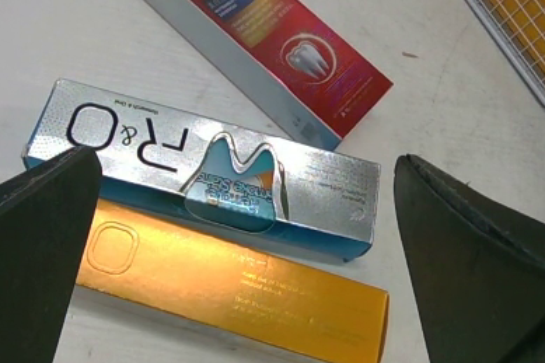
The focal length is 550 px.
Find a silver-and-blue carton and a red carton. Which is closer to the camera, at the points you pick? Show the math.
Silver-and-blue carton: at (171, 161), depth ≈ 28.5 cm
Red carton: at (248, 25), depth ≈ 33.3 cm
Depths: 28.5 < 33.3
Closer to the camera: silver-and-blue carton
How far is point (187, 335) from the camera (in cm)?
28.7
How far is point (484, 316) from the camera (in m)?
0.092
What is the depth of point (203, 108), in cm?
34.6
